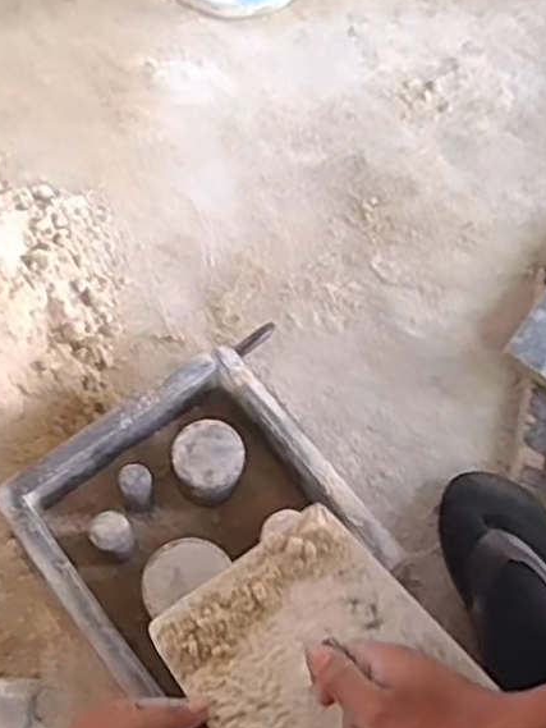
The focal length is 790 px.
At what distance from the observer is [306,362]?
0.822 meters

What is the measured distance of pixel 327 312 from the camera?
84.2cm

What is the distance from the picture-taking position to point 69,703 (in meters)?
0.667

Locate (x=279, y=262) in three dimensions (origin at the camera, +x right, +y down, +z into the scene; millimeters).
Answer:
(5, -105, 861)

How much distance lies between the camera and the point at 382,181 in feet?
2.956

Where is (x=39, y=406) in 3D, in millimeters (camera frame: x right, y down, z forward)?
(-229, 42, 750)

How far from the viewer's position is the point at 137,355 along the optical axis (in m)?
0.809

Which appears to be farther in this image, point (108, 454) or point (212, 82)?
point (212, 82)

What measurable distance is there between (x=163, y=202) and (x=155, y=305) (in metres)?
0.124

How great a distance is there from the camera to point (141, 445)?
70.1cm

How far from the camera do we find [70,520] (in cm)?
66.9

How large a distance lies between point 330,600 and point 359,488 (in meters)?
0.216

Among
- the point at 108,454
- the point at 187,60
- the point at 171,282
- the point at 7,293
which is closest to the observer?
the point at 108,454

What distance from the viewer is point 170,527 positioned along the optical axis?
69.3 centimetres

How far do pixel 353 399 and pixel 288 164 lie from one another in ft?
0.919

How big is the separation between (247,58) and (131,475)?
1.776 feet

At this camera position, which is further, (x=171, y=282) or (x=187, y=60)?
(x=187, y=60)

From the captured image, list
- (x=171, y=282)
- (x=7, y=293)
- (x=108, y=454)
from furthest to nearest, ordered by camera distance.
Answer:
(x=171, y=282), (x=7, y=293), (x=108, y=454)

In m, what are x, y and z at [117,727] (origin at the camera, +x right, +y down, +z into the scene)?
(-0.100, 0.232, 0.474)

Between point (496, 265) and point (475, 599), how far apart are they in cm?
36.3

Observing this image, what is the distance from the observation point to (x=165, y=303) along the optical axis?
835 millimetres

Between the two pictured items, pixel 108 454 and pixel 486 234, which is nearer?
pixel 108 454

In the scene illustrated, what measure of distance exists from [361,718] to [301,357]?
0.436m
